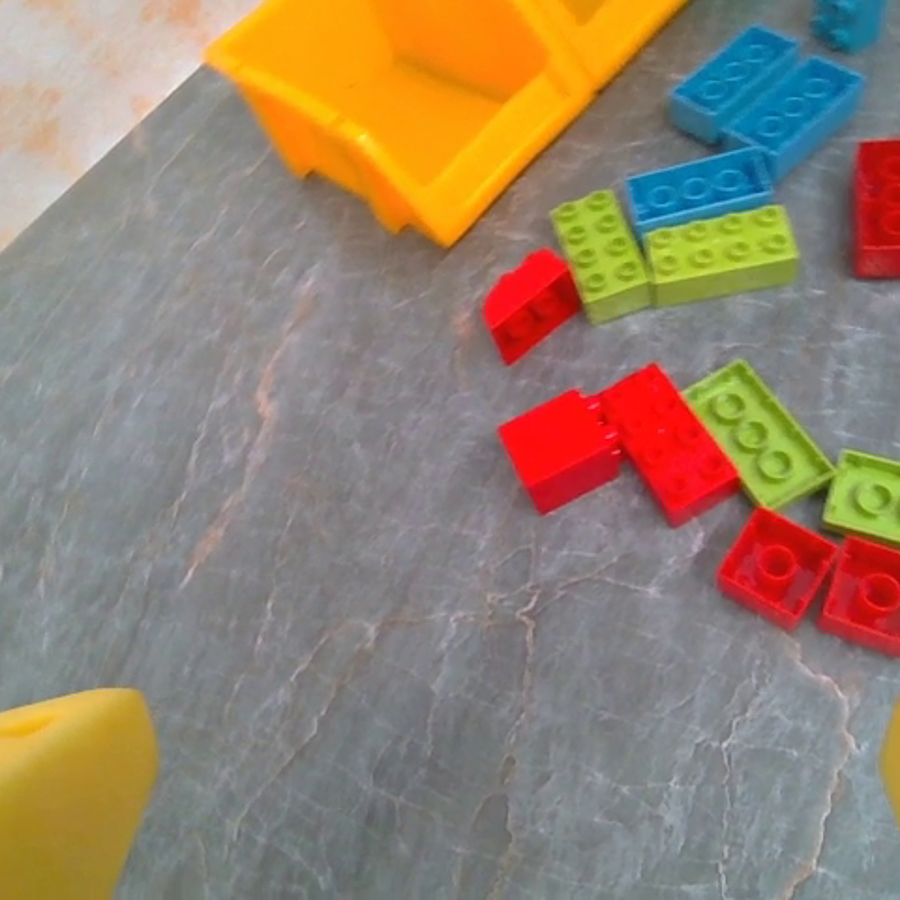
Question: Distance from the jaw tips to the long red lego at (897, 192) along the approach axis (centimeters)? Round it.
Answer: approximately 28 cm

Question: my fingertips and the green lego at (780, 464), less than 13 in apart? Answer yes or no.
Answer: yes

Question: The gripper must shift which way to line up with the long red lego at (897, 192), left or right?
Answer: right

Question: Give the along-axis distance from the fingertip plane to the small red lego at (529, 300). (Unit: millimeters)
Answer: approximately 262 mm

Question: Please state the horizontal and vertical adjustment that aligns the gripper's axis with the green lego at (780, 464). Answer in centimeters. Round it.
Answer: right 11 cm / down 6 cm

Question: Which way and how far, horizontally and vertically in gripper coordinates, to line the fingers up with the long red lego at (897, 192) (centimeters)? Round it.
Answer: right 17 cm / up 3 cm

